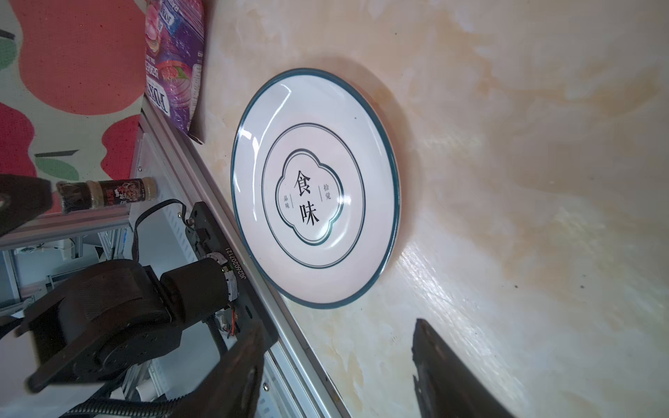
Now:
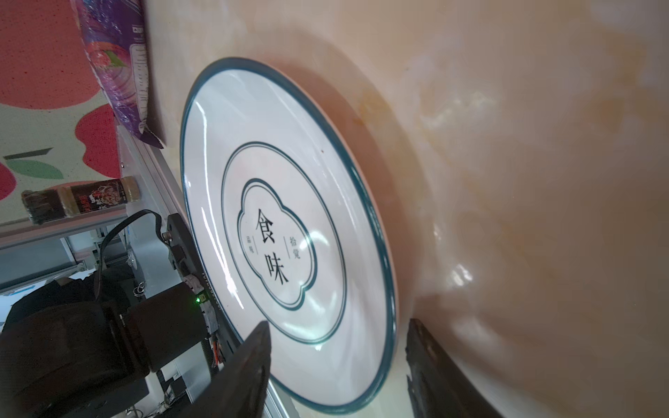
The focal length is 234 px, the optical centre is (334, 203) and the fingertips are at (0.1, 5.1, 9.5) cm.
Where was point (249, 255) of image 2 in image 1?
[284, 211]
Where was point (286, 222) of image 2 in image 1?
[321, 174]
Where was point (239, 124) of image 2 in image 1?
[291, 111]
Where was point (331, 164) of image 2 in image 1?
[363, 125]
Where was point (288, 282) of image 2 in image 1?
[318, 221]
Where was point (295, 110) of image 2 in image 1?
[343, 94]
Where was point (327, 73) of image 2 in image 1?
[356, 79]
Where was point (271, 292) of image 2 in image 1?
[300, 235]
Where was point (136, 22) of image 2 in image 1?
[201, 49]
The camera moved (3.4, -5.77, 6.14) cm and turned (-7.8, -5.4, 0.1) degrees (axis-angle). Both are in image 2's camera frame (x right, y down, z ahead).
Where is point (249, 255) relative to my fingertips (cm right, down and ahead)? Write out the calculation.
Match in image 1: (284, 211)
Lens distortion: small
Without the rotation = (284, 211) rotated by (7.8, 5.4, -0.1) degrees = (307, 179)
Disparity in y = 179 − 255 = -76 px
Pixels from centre = 179 − 203 = -24 px
Depth = (focal length × move down − pixels from centre × move ahead) ÷ disparity = (234 × (-5.77) − (-24) × 6.14) ÷ (-76) = (-1350.18 − (-147.36)) ÷ (-76) = -1202.82 ÷ (-76) = 15.8 cm
Right of the camera ≈ -5.8 cm
Down from the camera ≈ 3.3 cm
Offset = (right, down, depth) − fingertips = (-5.8, 3.3, 15.8) − (0.1, 5.1, 9.5) = (-5.9, -1.8, 6.3) cm
Is that point where the fingertips would close? no
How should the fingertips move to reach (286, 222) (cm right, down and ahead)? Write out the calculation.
Match in image 1: (321, 174)
Lens distortion: small
Without the rotation = (321, 174) rotated by (7.8, 5.4, -0.1) degrees = (343, 141)
Disparity in y = 141 − 222 = -81 px
Pixels from centre = 141 − 203 = -62 px
Depth = (focal length × move down − pixels from centre × move ahead) ÷ disparity = (234 × (-5.77) − (-62) × 6.14) ÷ (-81) = (-1350.18 − (-380.68)) ÷ (-81) = -969.5 ÷ (-81) = 12.0 cm
Right of the camera = (x − centre x) × depth ÷ focal length = (286 − 334) × 12.0 ÷ 234 = -2.5 cm
Down from the camera = (y − centre y) × depth ÷ focal length = (222 − 203) × 12.0 ÷ 234 = 1.0 cm
Offset = (right, down, depth) − fingertips = (-2.5, 1.0, 12.0) − (0.1, 5.1, 9.5) = (-2.6, -4.1, 2.5) cm
Is that point where the fingertips would close? no
